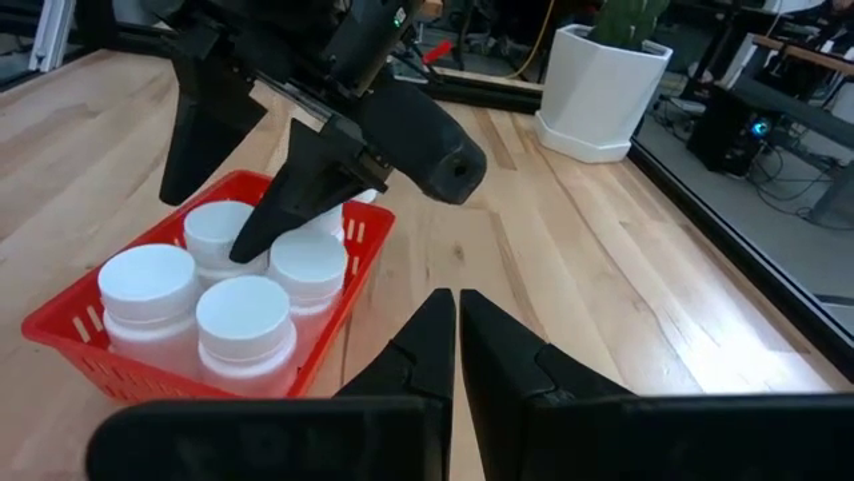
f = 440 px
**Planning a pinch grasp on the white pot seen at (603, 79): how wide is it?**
0.124 meters

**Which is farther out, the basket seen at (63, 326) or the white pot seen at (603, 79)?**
The white pot

